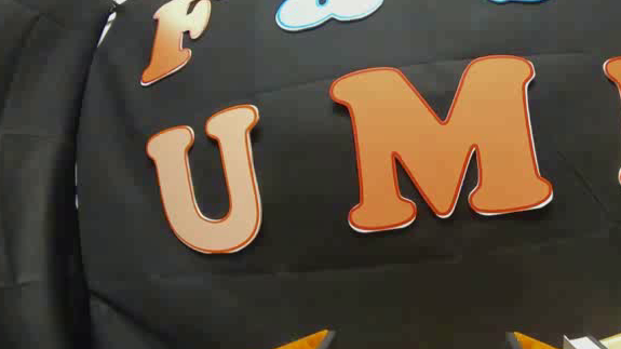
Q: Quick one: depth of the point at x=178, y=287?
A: 75.0 cm
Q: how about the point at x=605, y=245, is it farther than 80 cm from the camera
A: No
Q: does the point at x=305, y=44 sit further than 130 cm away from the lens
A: No
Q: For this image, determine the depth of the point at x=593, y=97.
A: 45.6 cm
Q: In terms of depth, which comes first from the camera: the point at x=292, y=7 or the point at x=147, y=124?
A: The point at x=292, y=7
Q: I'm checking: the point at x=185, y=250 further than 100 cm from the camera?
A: No
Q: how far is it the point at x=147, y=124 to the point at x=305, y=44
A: 43.6 cm
